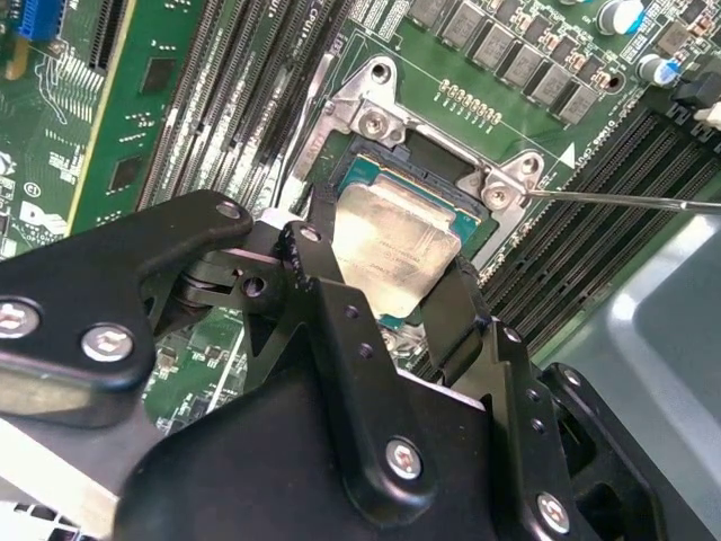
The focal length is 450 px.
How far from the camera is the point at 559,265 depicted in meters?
0.162

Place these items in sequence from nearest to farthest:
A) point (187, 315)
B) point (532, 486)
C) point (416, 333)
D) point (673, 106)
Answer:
point (532, 486) < point (187, 315) < point (673, 106) < point (416, 333)

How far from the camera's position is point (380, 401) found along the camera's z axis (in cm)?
6.9

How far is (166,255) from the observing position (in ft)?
0.266

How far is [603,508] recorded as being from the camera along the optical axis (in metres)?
0.091

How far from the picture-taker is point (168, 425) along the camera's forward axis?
208mm

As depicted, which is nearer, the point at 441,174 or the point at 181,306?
the point at 181,306

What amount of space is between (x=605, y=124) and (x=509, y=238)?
0.046m

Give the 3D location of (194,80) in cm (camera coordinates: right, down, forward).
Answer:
(-4.7, -5.4, 12.7)

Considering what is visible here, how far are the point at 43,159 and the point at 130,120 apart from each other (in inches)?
2.01

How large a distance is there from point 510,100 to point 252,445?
0.394 ft

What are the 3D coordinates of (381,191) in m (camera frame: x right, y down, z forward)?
(0.007, -0.023, 0.135)

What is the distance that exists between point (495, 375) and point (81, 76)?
14.0 cm

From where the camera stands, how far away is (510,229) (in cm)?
15.4

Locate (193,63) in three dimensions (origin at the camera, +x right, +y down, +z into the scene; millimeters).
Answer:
(-46, -57, 124)

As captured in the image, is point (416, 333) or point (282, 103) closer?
point (282, 103)

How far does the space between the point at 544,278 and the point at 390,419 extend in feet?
0.392

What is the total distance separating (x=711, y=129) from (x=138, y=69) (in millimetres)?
153

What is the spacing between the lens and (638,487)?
0.088 m

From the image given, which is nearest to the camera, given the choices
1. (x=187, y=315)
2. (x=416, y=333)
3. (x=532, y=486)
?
(x=532, y=486)

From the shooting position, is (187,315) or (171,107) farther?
(171,107)

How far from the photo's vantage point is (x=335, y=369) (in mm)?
72

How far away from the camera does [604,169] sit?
14.4 centimetres
